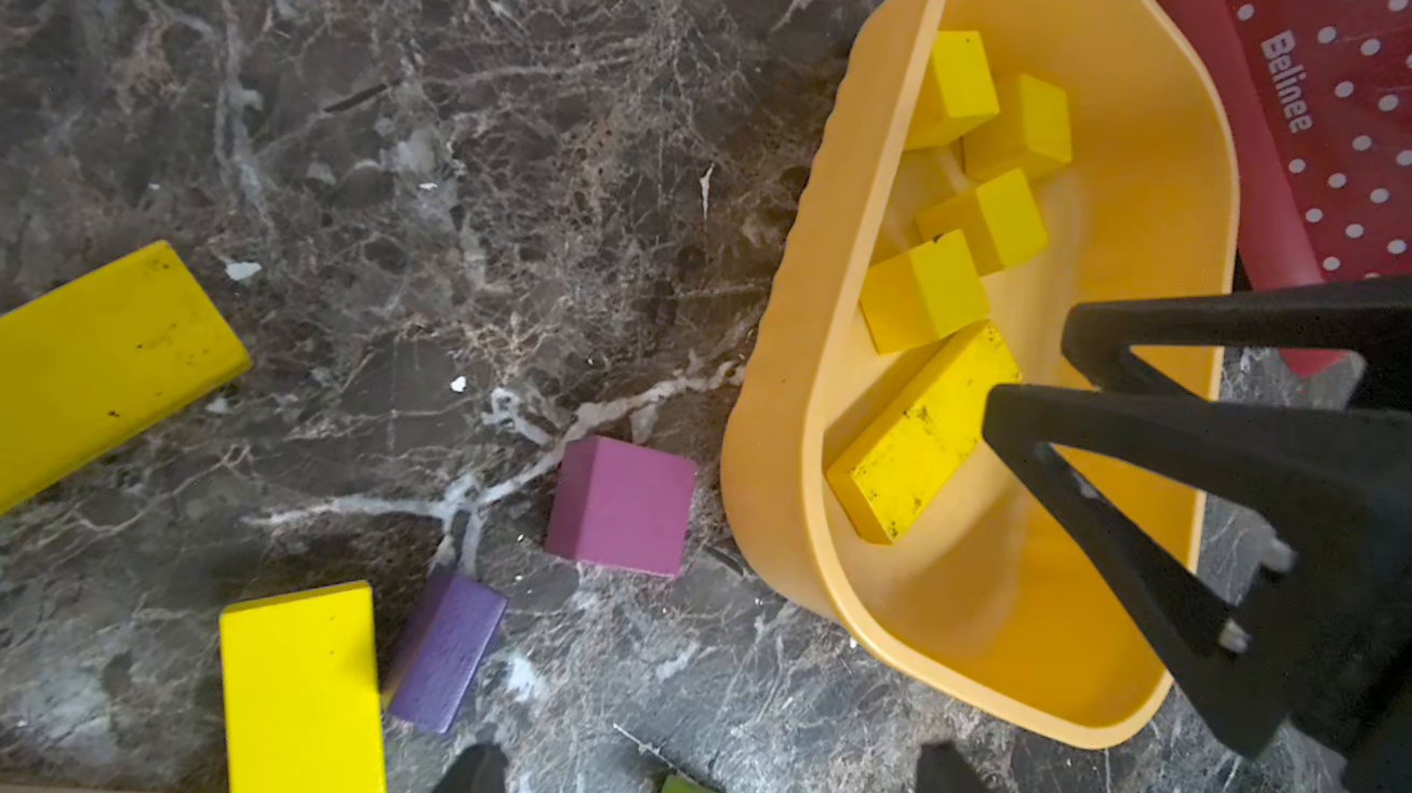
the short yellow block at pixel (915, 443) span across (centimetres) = 3
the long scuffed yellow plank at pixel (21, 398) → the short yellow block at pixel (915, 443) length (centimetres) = 24
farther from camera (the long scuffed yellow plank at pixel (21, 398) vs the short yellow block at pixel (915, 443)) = short yellow block
